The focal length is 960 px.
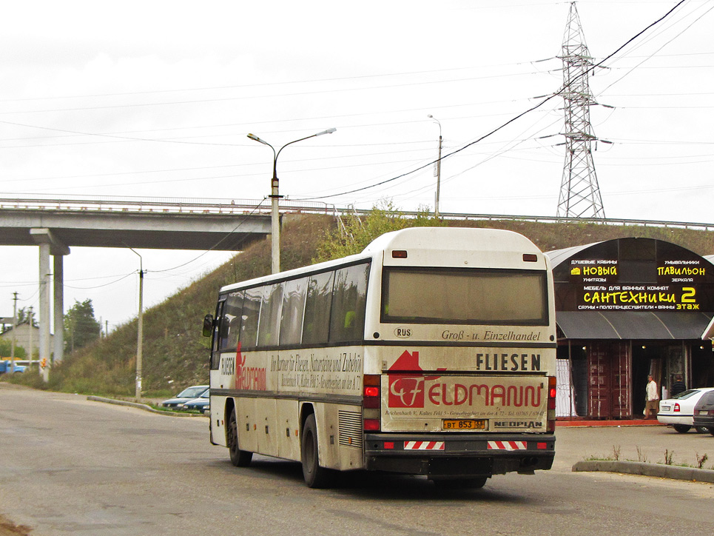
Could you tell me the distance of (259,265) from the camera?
68549 millimetres

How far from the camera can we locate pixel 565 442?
25.0m

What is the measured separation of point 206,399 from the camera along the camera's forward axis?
126 feet

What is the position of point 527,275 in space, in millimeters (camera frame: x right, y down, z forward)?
(2266, 93, 12700)

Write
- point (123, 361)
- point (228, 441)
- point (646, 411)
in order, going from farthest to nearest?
point (123, 361) > point (646, 411) > point (228, 441)

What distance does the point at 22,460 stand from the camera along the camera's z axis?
17.4m

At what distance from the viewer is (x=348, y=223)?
226ft

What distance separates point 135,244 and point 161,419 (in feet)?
135

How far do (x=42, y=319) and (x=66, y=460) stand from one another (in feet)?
190

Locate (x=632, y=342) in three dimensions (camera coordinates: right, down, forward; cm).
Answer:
(998, 269, 3464)

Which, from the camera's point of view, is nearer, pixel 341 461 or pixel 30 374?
pixel 341 461

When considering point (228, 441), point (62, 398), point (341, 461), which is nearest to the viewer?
point (341, 461)

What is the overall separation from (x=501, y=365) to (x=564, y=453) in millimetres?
9951

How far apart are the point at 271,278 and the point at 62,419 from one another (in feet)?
56.0

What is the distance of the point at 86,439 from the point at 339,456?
38.6 ft

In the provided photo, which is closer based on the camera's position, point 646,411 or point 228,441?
point 228,441

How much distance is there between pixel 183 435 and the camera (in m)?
25.2

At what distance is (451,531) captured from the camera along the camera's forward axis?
30.4 ft

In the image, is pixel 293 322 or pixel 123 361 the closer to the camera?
pixel 293 322

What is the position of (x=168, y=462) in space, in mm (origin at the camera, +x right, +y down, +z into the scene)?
(-3411, 3512, 17306)

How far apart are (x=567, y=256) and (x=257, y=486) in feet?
75.0

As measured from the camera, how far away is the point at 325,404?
13210 millimetres

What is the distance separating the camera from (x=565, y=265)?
3430cm
